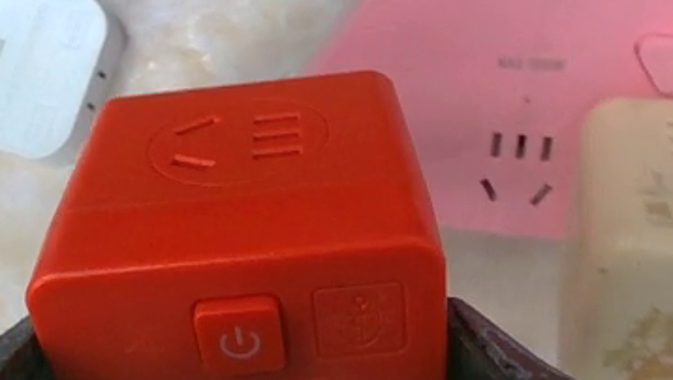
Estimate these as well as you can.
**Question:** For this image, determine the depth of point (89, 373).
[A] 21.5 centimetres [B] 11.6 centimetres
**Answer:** B

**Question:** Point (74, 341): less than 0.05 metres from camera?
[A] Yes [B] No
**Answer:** B

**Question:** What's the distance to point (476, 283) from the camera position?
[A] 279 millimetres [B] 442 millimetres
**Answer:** A

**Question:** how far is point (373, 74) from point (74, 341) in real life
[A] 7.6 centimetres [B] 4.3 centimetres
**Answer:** A

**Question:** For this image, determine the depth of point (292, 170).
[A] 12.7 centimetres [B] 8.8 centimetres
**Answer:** A

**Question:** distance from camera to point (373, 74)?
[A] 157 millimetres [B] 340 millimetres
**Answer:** A

